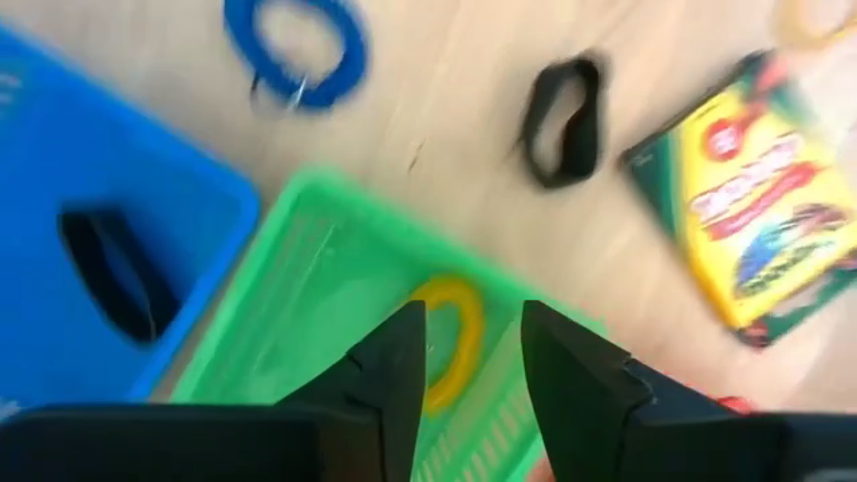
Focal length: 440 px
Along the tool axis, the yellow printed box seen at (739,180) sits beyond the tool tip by 9.9 centimeters.
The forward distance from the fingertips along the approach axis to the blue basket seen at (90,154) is 7.2 centimeters.
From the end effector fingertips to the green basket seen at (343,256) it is 8.9 centimeters.
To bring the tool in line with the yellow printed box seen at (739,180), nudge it right.
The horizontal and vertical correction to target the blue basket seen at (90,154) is 14.3 centimeters left and 3.2 centimeters up.
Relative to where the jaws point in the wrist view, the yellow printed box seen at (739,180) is 1.6 centimeters up.
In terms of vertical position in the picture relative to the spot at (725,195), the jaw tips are further down.
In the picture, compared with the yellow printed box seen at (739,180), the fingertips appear lower.
